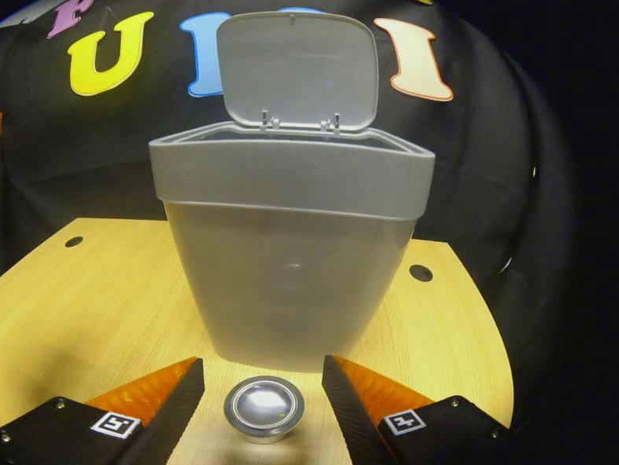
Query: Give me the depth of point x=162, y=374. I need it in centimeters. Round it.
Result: Around 9 cm.
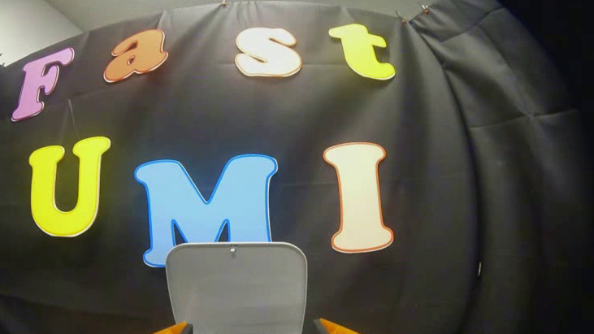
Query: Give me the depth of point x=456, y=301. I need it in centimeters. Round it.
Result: Around 58 cm.
